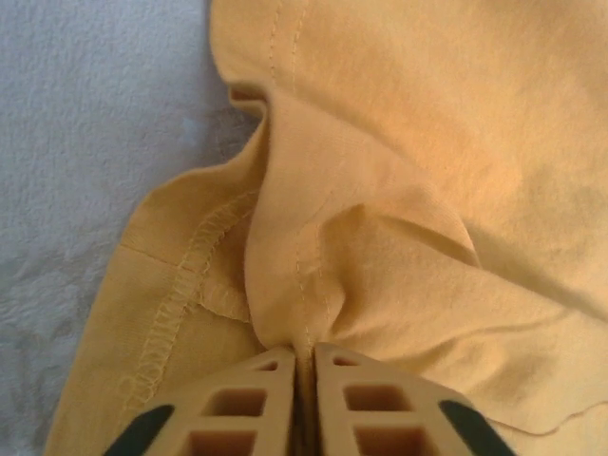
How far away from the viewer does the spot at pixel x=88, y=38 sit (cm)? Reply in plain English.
7.7 centimeters, roughly.
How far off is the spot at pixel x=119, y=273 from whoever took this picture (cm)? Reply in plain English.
Around 8.5 centimeters.
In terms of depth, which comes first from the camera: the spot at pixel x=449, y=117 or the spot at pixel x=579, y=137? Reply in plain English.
It's the spot at pixel x=449, y=117.
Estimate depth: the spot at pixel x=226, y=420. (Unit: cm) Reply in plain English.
Roughly 6.0 centimeters.
